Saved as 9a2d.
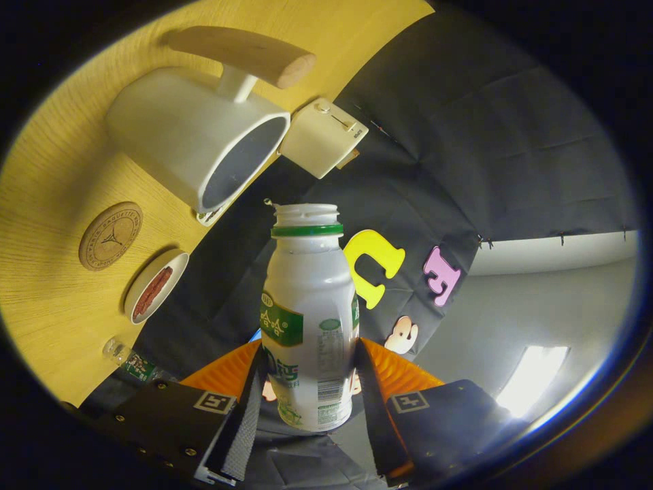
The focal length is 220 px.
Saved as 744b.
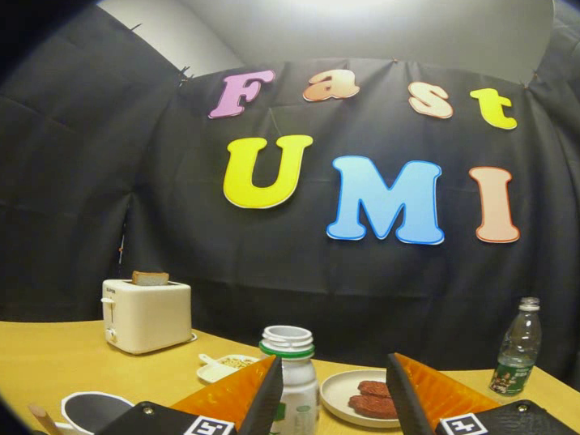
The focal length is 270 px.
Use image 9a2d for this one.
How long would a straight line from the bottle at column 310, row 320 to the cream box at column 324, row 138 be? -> The distance is about 19.9 inches.
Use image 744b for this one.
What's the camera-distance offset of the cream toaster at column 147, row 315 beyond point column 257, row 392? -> by 16.7 inches
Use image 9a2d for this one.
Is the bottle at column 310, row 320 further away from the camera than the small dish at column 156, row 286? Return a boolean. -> False
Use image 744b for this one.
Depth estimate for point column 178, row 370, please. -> 16.5 inches.
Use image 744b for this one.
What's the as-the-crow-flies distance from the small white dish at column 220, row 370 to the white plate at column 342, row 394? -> That's roughly 9.3 inches.
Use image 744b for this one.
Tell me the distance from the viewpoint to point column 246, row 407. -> Close to 3.1 inches.
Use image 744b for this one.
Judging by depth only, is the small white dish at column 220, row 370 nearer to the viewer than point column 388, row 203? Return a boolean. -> True
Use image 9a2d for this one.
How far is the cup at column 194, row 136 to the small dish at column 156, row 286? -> It's about 16.2 inches.
